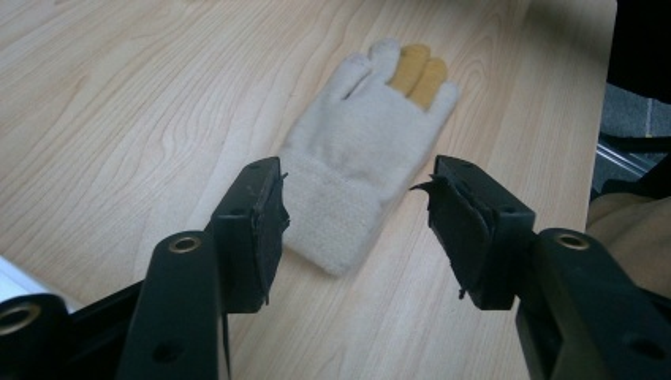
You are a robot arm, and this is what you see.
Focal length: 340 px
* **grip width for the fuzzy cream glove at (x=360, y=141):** 9 centimetres
